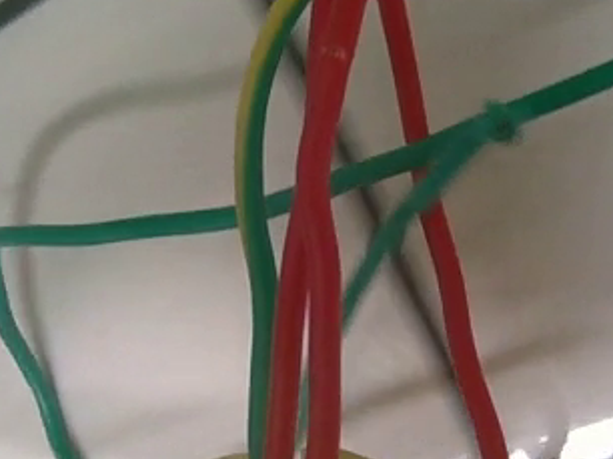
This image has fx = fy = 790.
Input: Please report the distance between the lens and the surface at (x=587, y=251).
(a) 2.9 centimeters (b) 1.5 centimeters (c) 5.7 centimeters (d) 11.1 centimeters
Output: d
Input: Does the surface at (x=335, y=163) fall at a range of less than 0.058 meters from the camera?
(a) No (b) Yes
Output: a
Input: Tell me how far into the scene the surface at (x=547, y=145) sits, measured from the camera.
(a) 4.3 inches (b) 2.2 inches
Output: a
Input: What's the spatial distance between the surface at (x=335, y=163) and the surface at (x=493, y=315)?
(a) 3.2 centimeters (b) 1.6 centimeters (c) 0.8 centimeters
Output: a
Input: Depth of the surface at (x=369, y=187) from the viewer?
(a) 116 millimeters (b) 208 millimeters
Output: a
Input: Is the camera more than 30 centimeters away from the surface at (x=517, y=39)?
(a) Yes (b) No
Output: b
